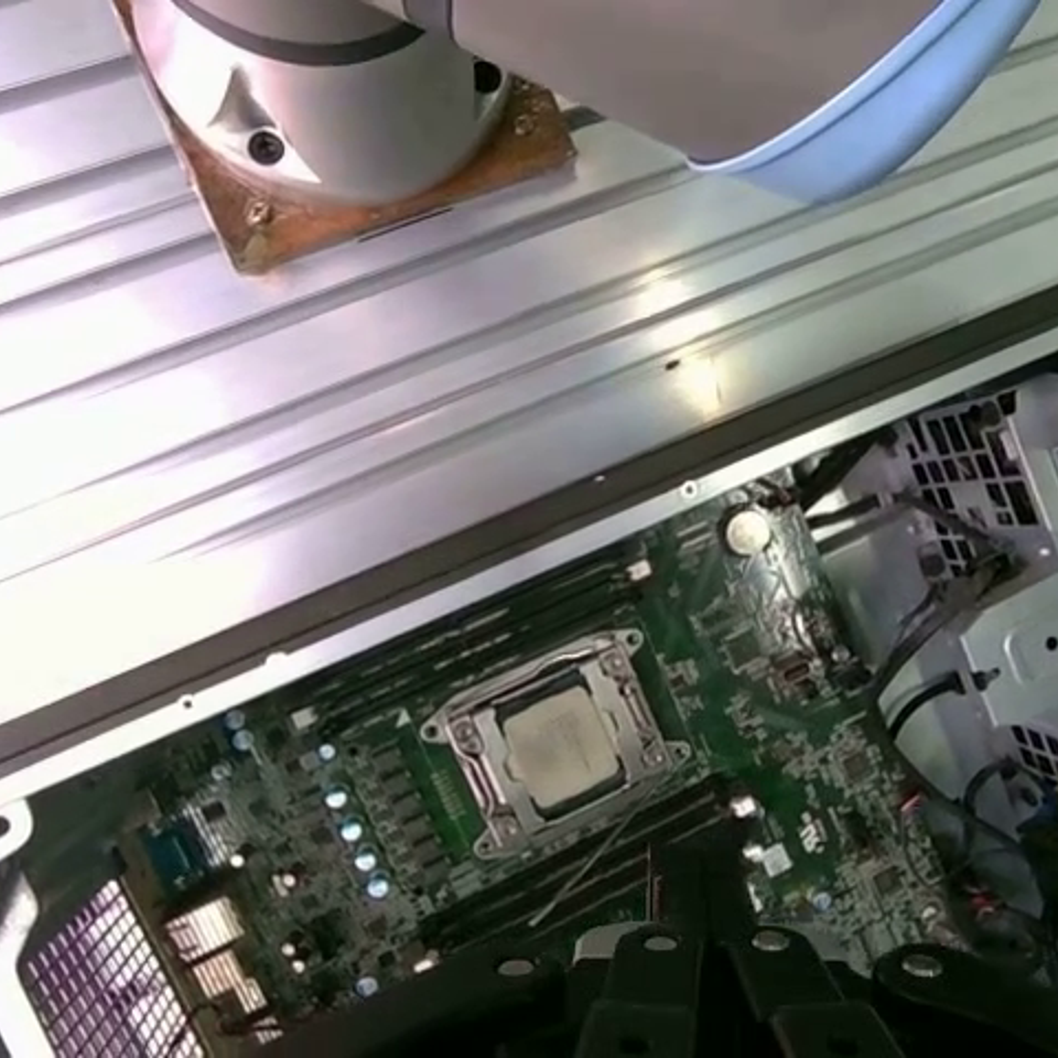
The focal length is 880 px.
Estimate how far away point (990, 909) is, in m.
0.419
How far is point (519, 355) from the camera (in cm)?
40.1
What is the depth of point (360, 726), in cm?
36.3
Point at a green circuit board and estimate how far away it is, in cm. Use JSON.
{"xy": [314, 827], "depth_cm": 35.9}
